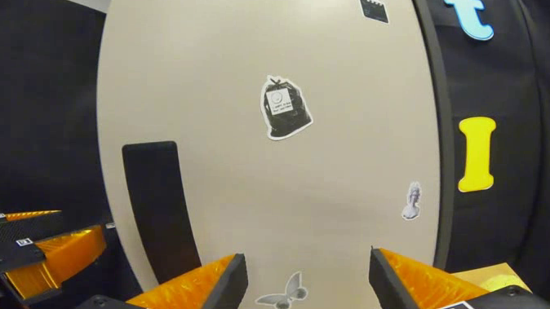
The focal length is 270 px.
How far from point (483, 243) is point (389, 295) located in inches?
36.17

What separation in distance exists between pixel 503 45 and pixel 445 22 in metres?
0.235

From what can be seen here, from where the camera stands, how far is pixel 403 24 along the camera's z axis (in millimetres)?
222

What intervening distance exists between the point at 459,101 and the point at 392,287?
79.0 centimetres

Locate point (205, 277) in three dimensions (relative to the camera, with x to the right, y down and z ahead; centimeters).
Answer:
(-3.5, 6.7, 11.0)

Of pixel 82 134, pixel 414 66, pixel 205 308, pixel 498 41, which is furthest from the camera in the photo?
pixel 82 134

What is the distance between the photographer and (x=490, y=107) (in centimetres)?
60.4

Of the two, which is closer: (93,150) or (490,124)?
(490,124)

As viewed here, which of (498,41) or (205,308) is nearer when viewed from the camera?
(205,308)

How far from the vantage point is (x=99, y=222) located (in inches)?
37.46

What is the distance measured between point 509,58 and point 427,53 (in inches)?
28.03

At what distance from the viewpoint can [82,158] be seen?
0.937 m

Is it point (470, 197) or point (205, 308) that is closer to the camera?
point (205, 308)

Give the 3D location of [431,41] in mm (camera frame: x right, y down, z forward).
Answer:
(177, -145, 234)

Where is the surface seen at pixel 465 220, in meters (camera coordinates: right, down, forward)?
(0.619, 0.264, 0.673)

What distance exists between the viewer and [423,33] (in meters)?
0.236

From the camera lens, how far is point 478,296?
6.1 cm

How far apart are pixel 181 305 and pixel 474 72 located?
91.3cm

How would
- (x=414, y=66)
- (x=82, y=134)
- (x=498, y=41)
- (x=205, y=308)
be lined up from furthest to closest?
1. (x=82, y=134)
2. (x=498, y=41)
3. (x=414, y=66)
4. (x=205, y=308)

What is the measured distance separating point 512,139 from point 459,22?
1.560ft

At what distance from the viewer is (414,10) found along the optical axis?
0.231 m

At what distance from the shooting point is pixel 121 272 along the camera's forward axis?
0.912 m

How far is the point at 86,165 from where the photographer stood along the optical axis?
37.02 inches
